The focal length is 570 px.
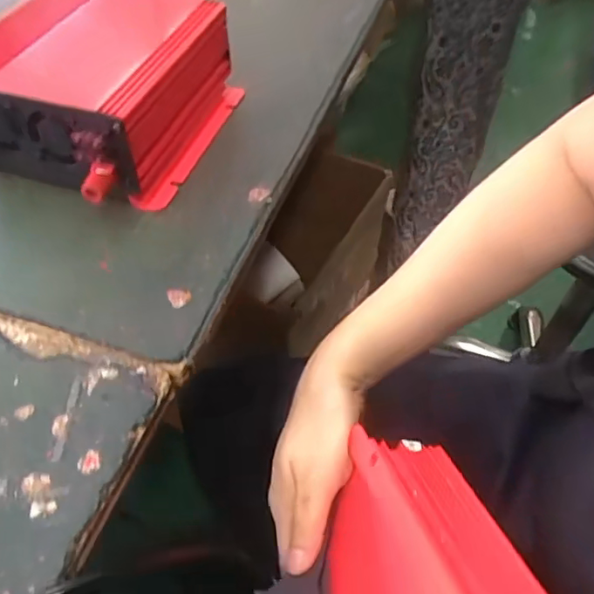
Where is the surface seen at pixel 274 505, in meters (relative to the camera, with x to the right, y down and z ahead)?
(-0.014, 0.126, 0.336)

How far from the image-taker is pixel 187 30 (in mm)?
408

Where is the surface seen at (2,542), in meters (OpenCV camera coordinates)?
(-0.126, 0.104, 0.231)

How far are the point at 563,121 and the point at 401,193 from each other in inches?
29.98

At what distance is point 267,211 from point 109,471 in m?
0.20

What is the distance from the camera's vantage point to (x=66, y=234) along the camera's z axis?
35.9 centimetres

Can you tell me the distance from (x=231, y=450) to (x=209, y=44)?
35.9 cm

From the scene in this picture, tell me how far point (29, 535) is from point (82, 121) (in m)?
0.23

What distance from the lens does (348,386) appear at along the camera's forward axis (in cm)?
34.3

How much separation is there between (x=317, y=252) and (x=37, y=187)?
680 millimetres

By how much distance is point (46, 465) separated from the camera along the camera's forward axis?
0.842 ft

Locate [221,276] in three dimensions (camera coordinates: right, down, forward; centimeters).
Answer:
(-4.6, -1.2, 34.6)

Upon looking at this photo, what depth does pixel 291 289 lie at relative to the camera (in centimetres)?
105.3

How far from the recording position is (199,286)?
1.121 ft

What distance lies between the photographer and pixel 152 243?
1.181ft

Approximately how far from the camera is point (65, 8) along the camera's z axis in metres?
0.43

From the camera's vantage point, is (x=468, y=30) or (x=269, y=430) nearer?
(x=269, y=430)

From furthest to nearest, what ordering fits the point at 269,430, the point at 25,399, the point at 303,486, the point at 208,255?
the point at 269,430 > the point at 208,255 > the point at 303,486 > the point at 25,399

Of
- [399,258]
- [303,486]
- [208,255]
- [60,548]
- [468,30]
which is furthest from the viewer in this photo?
[399,258]

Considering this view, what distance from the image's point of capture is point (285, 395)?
56.8 cm

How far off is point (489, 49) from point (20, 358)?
92.5cm

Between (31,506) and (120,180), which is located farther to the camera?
(120,180)

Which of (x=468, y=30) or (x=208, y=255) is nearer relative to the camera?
(x=208, y=255)
